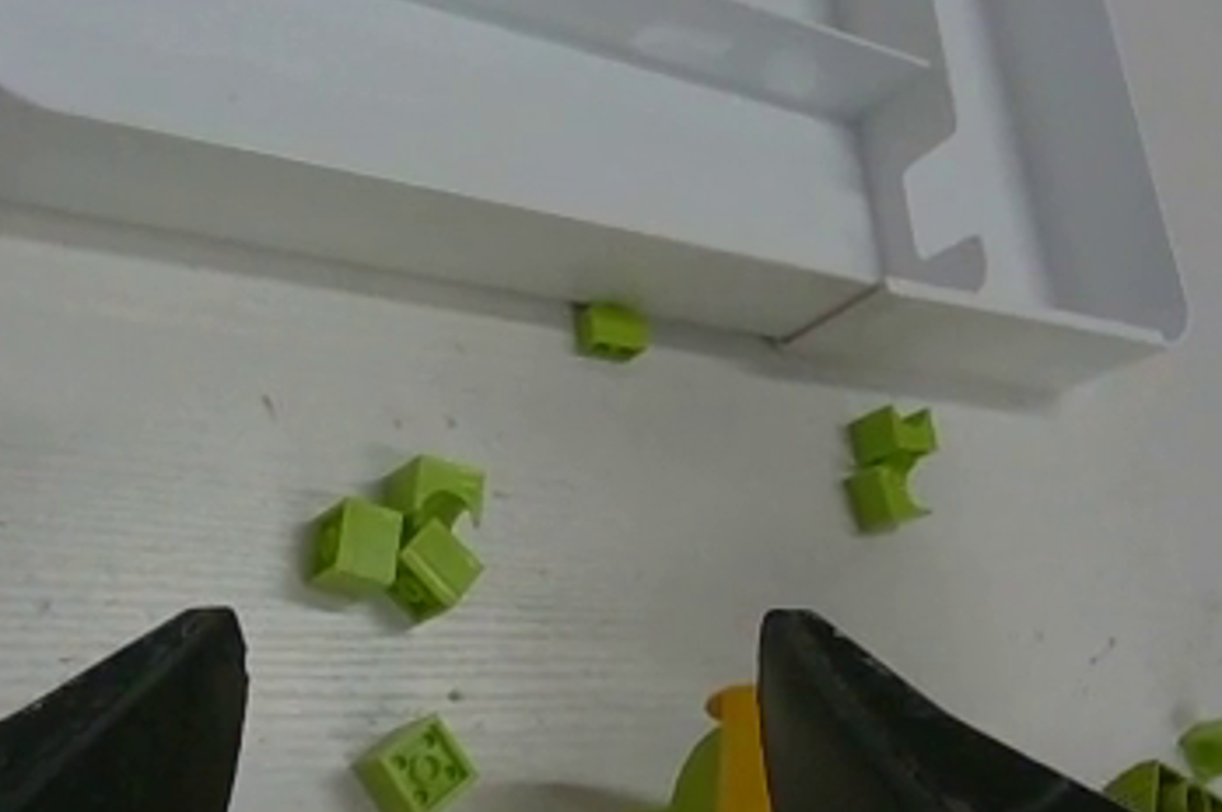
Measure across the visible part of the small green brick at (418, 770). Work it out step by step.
True span ≈ 2.0 cm
Opposite edges: (373, 800), (458, 744)
Span in the image = √((458 − 373)² + (800 − 744)²) = 102 px
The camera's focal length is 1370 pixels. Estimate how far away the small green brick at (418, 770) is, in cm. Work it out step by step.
Depth = focal length × true span / span in the image = 1370 × 2.0 / 102 = 26.9 cm
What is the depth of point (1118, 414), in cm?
45.9
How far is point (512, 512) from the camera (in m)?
0.316
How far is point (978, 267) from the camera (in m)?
0.372
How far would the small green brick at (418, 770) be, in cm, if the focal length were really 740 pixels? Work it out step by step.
Depth = focal length × true span / span in the image = 740 × 2.0 / 102 = 14.5 cm
